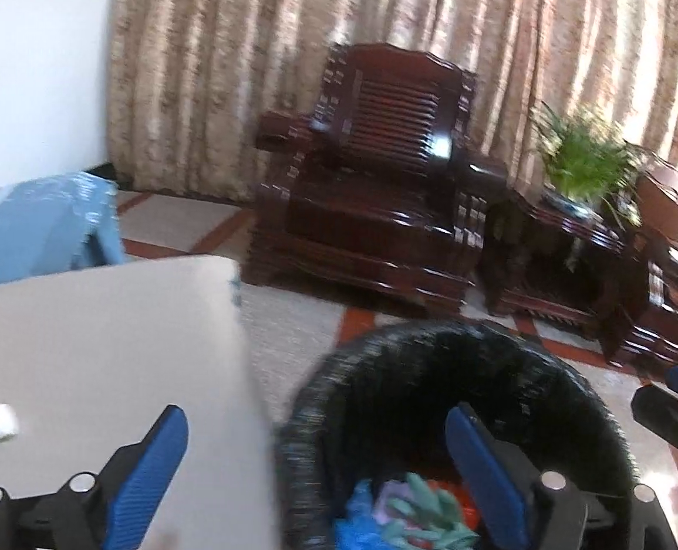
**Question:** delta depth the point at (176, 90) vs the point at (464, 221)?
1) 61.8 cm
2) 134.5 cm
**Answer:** 1) 61.8 cm

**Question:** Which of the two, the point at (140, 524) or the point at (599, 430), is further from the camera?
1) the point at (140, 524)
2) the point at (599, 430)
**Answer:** 2) the point at (599, 430)

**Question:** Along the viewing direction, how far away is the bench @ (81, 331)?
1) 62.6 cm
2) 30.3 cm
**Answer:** 2) 30.3 cm

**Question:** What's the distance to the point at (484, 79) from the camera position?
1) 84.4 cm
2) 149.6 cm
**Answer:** 2) 149.6 cm

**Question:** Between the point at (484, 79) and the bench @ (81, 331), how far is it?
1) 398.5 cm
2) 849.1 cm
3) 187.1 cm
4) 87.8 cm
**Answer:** 3) 187.1 cm

